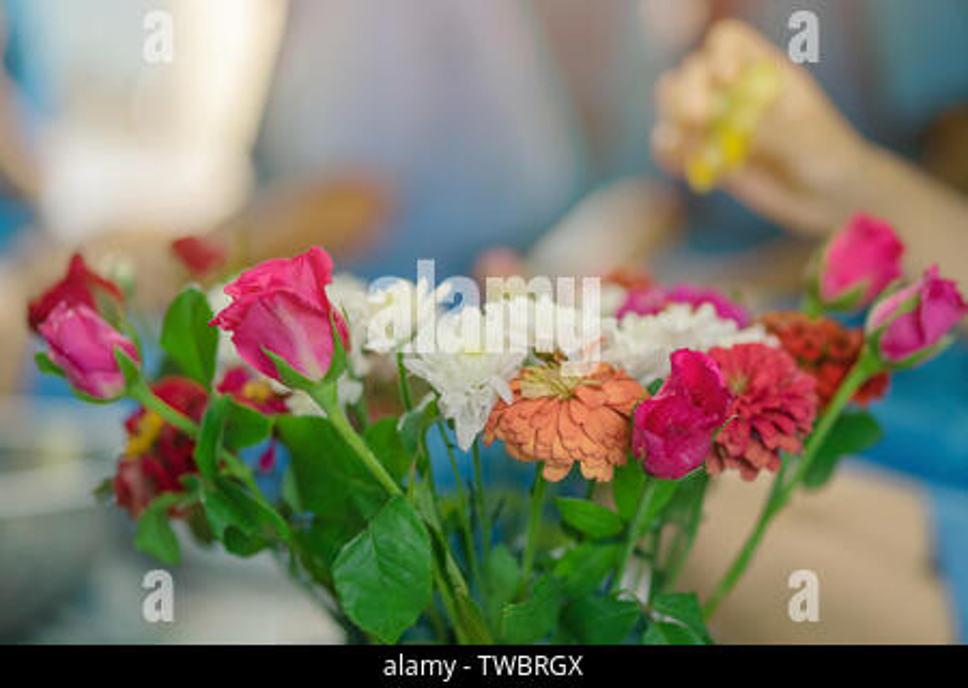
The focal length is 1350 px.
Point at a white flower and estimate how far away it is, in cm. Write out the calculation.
Position in the image: (672, 336)
Edges: (603, 353), (762, 327)
Span in pixels = √((762 − 603)² + (353 − 327)²) = 161 px
Real span ≈ 6.9 cm
Distance from the camera = focal length × real span ÷ span in pixels = 1350 × 6.9 ÷ 161 = 57.9 cm
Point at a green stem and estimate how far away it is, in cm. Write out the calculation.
Position in the image: (796, 476)
Edges: (704, 615), (870, 353)
Span in pixels = √((870 − 704)² + (615 − 353)²) = 310 px
Real span ≈ 14.2 cm
Distance from the camera = focal length × real span ÷ span in pixels = 1350 × 14.2 ÷ 310 = 61.8 cm
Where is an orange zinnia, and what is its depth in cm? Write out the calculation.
Position in the image: (568, 420)
Edges: (487, 424), (631, 413)
Span in pixels = √((631 − 487)² + (424 − 413)²) = 144 px
Real span ≈ 5.8 cm
Distance from the camera = focal length × real span ÷ span in pixels = 1350 × 5.8 ÷ 144 = 54.4 cm
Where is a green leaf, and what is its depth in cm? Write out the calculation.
Position in the image: (386, 572)
Edges: (375, 635), (401, 497)
Span in pixels = √((401 − 375)² + (635 − 497)²) = 140 px
Real span ≈ 5.7 cm
Distance from the camera = focal length × real span ÷ span in pixels = 1350 × 5.7 ÷ 140 = 55.0 cm
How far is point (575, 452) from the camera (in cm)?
53.1
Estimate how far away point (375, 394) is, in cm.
66.5
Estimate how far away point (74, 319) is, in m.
0.56
